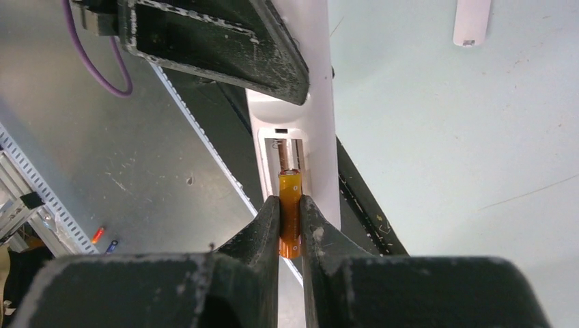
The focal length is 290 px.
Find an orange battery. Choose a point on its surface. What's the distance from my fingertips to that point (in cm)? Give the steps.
Where the fingertips would meet: pixel (290, 199), depth ≈ 14.9 cm
Orange battery: pixel (290, 175), depth ≈ 13.2 cm
Ahead = object depth − fingertip depth = 13.2 − 14.9 = -1.7 cm
Right of the fingertips ≈ 0.0 cm
Down from the fingertips ≈ -1.2 cm
Total distance = √(ahead² + right² + down²) = √((-1.7)² + 0.0² + (-1.2)²) = 2.1 cm
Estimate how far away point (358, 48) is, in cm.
31.3
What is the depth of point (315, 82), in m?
0.132
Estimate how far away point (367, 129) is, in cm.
33.6
